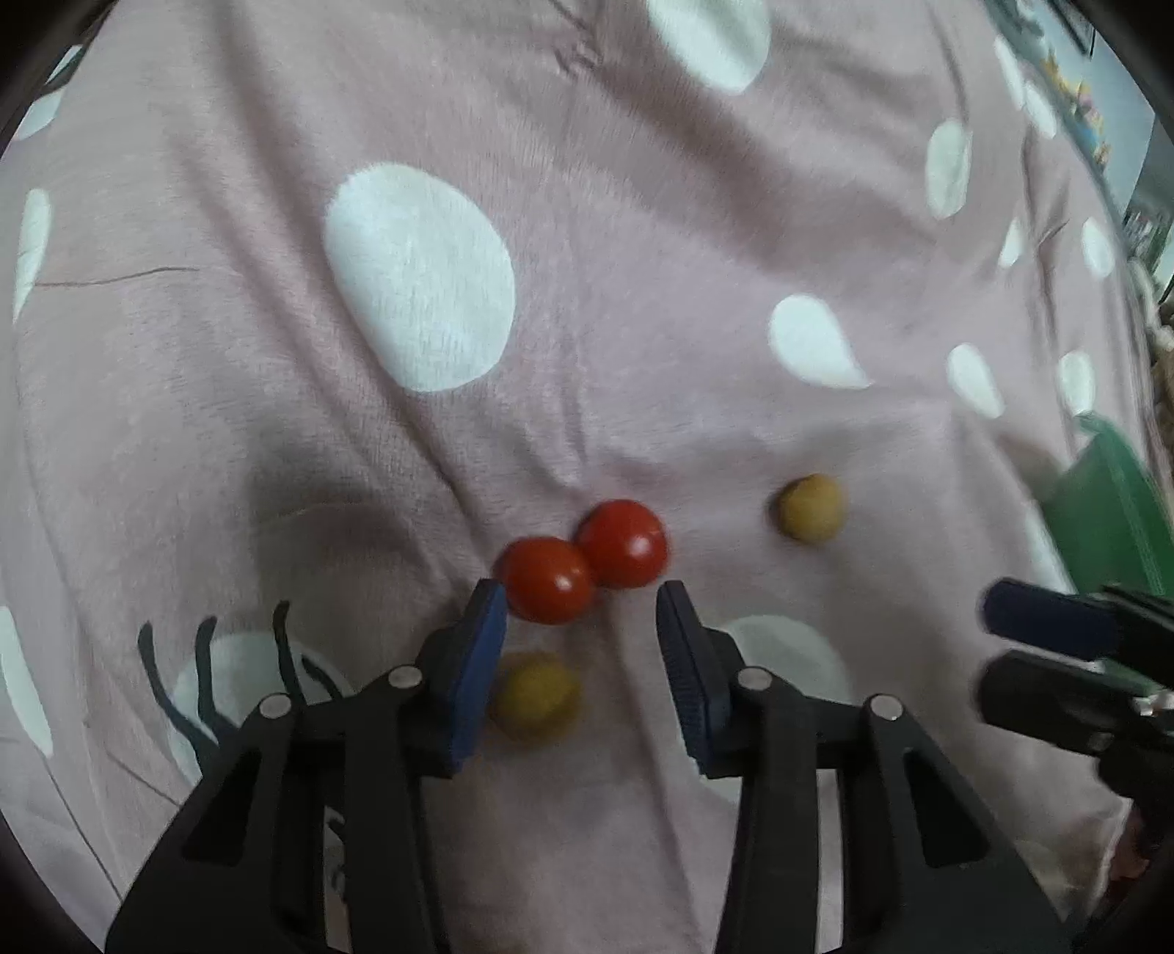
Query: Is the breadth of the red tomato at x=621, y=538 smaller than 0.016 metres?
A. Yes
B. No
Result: B.
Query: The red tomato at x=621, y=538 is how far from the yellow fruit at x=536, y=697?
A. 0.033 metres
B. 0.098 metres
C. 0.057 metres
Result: C.
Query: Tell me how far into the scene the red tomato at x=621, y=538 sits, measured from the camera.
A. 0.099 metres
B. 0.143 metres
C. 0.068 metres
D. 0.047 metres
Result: B.
